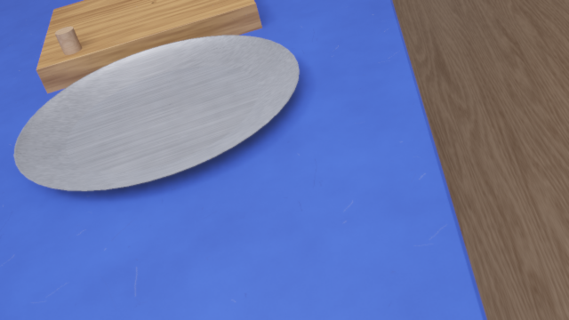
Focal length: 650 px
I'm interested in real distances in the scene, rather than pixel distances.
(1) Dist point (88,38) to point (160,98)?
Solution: Around 15 centimetres
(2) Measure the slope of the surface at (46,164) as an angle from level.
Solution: Around 17 deg
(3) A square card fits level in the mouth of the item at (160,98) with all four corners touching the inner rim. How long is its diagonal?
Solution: Around 22 centimetres
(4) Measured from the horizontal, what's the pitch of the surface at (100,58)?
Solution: Around 90 deg
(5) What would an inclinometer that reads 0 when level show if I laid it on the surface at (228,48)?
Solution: Around 19 deg
